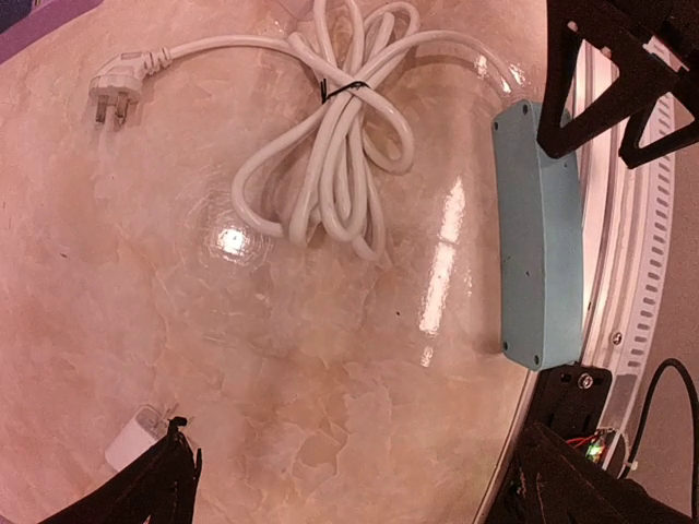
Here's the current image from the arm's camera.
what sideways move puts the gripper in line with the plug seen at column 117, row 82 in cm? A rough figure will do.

15 cm to the left

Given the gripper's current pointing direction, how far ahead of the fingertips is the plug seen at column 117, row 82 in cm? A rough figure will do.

16 cm

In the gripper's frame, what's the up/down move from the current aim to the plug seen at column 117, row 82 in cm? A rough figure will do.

10 cm up

